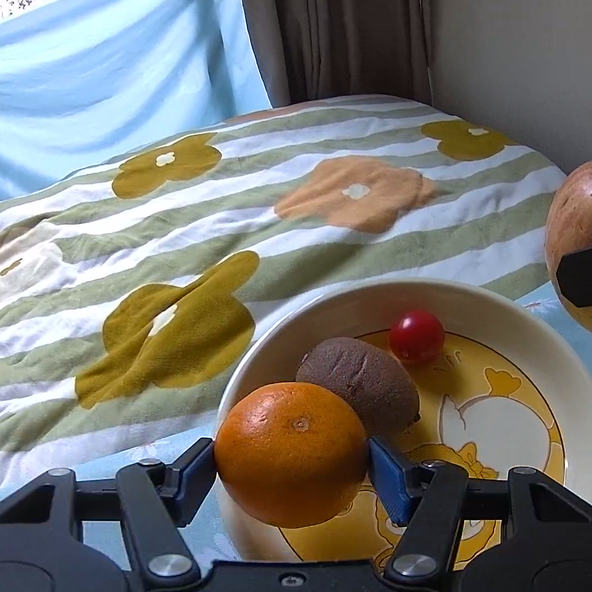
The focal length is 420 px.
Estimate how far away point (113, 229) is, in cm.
73.9
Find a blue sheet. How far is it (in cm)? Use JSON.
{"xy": [143, 55], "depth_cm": 101.3}
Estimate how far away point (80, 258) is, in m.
0.699
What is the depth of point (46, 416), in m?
0.477
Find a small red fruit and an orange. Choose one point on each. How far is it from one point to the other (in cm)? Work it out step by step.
Small red fruit: pixel (417, 336), depth ≈ 22.3 cm
Orange: pixel (291, 447), depth ≈ 12.8 cm
Offset in the image plane ≈ 8.0 cm
Depth offset = 22.3 - 12.8 = 9.5 cm
Distance = √(offset in the image plane² + depth offset²) = √(8.0² + 9.5²) = 12.4 cm
